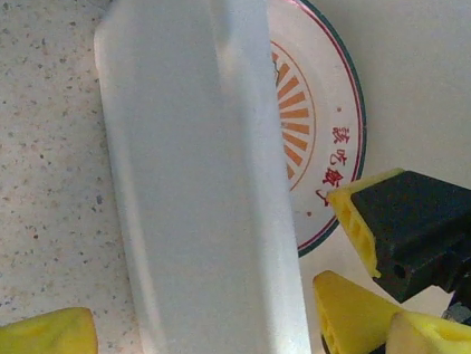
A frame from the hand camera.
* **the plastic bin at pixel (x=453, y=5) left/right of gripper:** Right
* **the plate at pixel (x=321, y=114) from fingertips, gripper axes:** Right by 0.06 meters, down by 0.03 meters and forward by 0.23 meters
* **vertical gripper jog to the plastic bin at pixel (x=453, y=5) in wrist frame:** Up by 0.05 meters
